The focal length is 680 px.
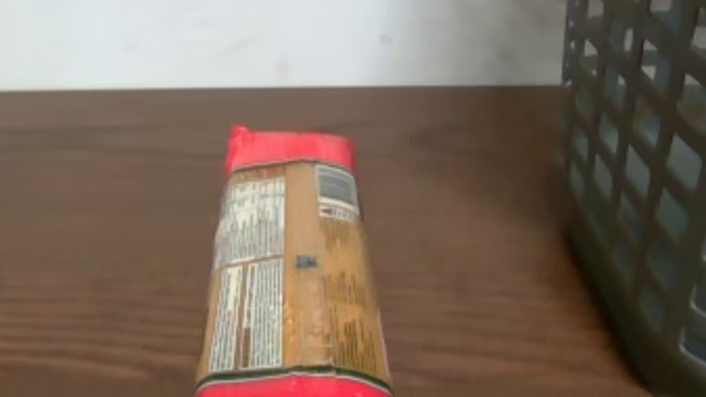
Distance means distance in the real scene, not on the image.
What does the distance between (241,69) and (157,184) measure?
18.1 cm

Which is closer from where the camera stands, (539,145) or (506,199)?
(506,199)

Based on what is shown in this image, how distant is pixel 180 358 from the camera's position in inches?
12.90

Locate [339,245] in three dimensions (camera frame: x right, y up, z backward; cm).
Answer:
(-0.8, -2.5, -36.4)

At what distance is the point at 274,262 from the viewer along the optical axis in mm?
346

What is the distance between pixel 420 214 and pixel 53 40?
0.38 m

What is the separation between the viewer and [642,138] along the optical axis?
0.952 ft

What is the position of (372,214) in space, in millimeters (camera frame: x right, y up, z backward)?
(12, -10, -445)

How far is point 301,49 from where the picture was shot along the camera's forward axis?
60.5 centimetres

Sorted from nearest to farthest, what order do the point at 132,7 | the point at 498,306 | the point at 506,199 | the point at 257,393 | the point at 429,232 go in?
the point at 257,393, the point at 498,306, the point at 429,232, the point at 506,199, the point at 132,7

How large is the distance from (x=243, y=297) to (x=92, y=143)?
0.885ft

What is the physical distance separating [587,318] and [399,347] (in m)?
0.10

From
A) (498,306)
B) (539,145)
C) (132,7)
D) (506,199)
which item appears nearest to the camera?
(498,306)

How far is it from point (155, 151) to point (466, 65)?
28.5 centimetres

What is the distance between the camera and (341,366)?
0.28 metres

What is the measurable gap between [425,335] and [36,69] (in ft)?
1.49

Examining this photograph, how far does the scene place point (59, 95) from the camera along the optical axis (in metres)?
0.61

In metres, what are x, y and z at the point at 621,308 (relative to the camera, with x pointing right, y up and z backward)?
(0.128, -0.053, -0.338)

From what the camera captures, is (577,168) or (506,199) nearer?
(577,168)

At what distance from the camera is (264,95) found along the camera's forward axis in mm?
606

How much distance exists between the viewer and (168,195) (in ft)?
1.51

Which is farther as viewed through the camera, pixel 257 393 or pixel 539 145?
pixel 539 145

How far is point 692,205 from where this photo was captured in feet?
0.83
